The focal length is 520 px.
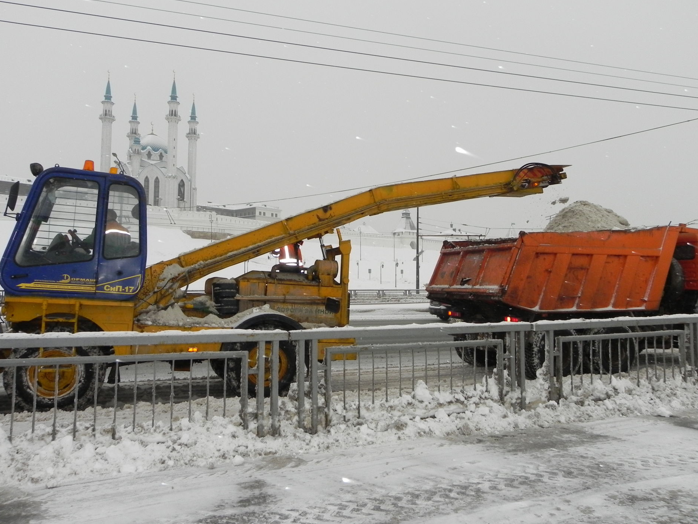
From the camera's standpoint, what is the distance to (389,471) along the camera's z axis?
431 centimetres

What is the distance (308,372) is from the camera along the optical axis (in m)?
5.31

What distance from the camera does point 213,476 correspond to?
418cm

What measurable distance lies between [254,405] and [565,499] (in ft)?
9.71

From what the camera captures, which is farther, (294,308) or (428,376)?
(294,308)

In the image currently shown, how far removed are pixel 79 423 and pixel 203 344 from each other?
186 centimetres

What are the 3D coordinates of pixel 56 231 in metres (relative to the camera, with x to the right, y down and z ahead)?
(-3.55, -0.36, 6.34)

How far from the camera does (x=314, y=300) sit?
7.58 m

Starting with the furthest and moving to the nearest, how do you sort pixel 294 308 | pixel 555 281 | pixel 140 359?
pixel 555 281 → pixel 294 308 → pixel 140 359

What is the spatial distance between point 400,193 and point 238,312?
3.17 m

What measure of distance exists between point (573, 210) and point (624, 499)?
382 inches

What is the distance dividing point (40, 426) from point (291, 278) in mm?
3973

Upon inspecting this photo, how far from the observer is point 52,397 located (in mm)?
5704

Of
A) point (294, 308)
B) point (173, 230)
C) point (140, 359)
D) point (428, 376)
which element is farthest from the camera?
point (173, 230)

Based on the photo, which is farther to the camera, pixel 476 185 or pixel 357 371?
pixel 476 185

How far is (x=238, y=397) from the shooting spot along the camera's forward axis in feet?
18.9

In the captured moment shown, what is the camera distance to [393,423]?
522cm

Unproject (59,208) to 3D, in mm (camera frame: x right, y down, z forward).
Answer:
(-3549, -659, 6407)

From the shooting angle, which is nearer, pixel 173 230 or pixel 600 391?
pixel 600 391

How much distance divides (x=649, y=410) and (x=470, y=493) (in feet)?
11.6

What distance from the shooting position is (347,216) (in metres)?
8.07

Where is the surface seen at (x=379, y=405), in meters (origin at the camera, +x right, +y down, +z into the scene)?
(0.31, 1.48, 5.37)

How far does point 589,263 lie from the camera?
908 centimetres
